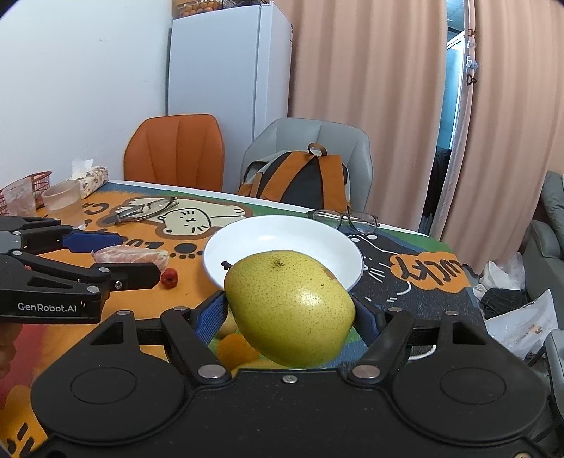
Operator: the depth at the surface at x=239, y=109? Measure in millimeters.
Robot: 1066 mm.
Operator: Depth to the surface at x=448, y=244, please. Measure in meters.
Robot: 1.526 m.
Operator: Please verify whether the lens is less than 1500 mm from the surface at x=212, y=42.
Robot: Yes.
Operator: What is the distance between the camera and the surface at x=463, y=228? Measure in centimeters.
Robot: 144.8 cm.
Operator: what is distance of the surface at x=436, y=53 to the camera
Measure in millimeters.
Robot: 1036 mm.
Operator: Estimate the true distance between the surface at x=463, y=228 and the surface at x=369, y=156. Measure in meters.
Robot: 1.116 m.
